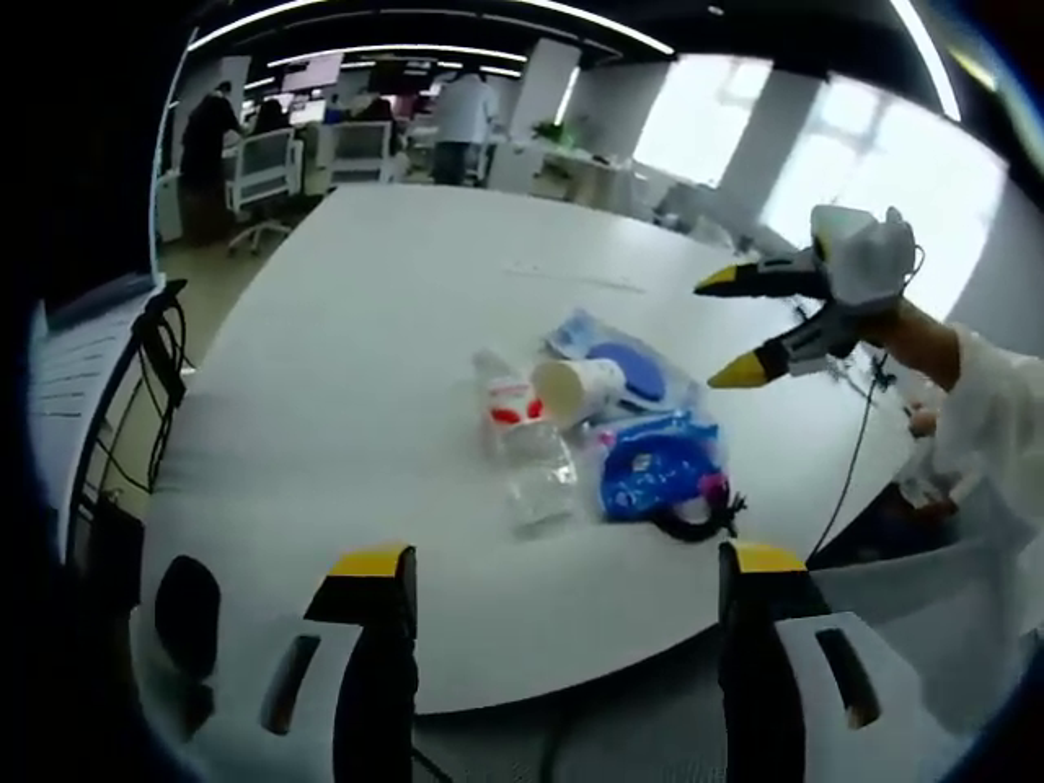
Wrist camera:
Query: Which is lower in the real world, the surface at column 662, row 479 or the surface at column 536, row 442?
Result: the surface at column 662, row 479
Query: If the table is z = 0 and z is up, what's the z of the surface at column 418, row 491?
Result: 0.0 centimeters
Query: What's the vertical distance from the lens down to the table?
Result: 26.2 centimeters
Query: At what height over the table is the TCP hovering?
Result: 14.1 centimeters
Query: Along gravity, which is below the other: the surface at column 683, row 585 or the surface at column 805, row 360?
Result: the surface at column 683, row 585
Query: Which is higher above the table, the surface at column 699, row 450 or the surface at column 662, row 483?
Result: the surface at column 699, row 450
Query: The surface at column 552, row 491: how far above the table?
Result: 2.7 centimeters
